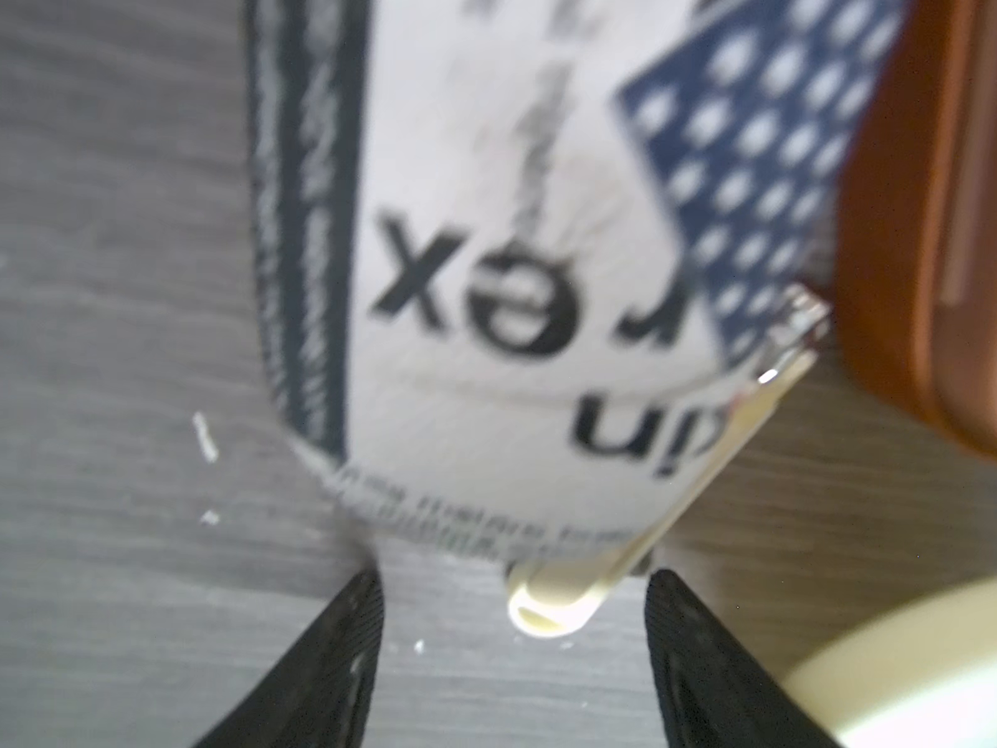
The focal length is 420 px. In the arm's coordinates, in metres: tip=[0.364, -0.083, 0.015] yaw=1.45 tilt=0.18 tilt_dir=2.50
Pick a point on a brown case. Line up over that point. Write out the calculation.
Brown case: pixel (966, 185)
Spot straight below the gripper: (504, 597)
Gap right in the picture ≈ 0.062 m
Gap up in the picture ≈ 0.081 m
Picture right, in the arm's axes = (cos(yaw), sin(yaw)) = (cos(1.45), sin(1.45)) = (0.121, 0.993)
Picture up, in the arm's axes = (-sin(yaw), cos(yaw)) = (-0.993, 0.121)
Move = gap right · picture right + gap up · picture up = 0.062 · (0.121, 0.993) + 0.081 · (-0.993, 0.121) = (-0.073, 0.071) m
Goal = tip + move = (0.364, -0.083) + (-0.073, 0.071) = (0.291, -0.012) m
Length of the move = √((-0.073)² + 0.071²) = 0.102 m
Lined up to begin with (within 0.02 m)? 0.102 ≥ 0.02, so no
